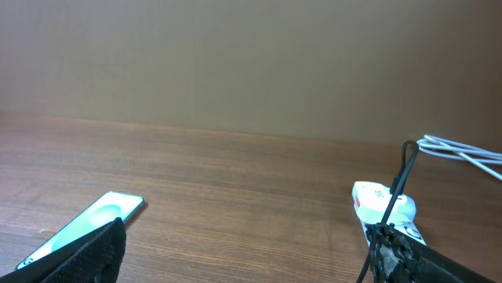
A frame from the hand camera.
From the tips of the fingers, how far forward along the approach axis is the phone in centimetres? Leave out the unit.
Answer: 22.7
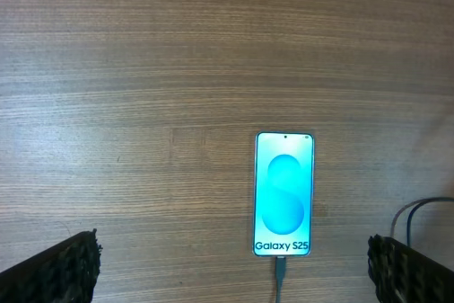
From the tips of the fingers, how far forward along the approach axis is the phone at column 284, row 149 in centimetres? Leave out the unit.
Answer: 23.9
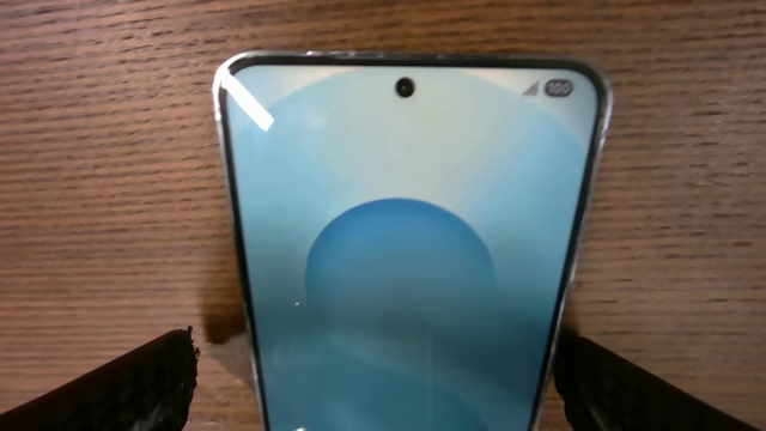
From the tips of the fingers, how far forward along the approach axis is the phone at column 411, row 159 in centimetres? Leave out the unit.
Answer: 0.7
